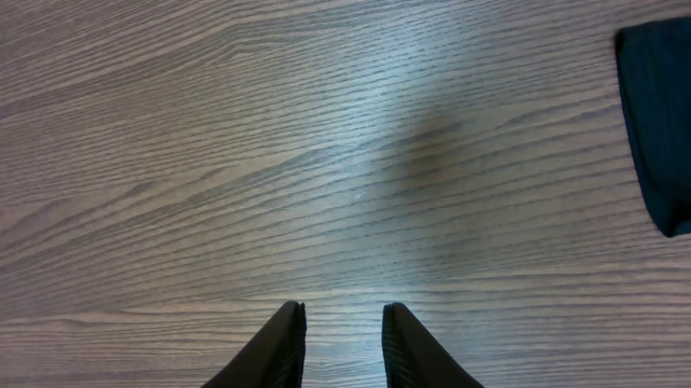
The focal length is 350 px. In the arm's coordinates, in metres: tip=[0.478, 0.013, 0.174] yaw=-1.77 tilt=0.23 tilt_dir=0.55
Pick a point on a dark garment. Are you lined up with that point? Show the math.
Dark garment: at (659, 119)
Where the gripper would land: (380, 178)
Gap right in the picture ~ 0.175 m
Gap up in the picture ~ 0.049 m
Picture right, in the arm's axes = (cos(yaw), sin(yaw)) = (cos(-1.77), sin(-1.77)) = (-0.198, -0.980)
Picture up, in the arm's axes = (-sin(yaw), cos(yaw)) = (0.980, -0.198)
Move = gap right * picture right + gap up * picture up = 0.175 * (-0.198, -0.980) + 0.049 * (0.980, -0.198) = (0.013, -0.181) m
Goal = tip + move = (0.478, 0.013) + (0.013, -0.181) = (0.491, -0.168) m
Length of the move = sqrt(0.013**2 + (-0.181)**2) = 0.181 m
Lined up (within 0.02 m)? 0.181 >= 0.02, so no
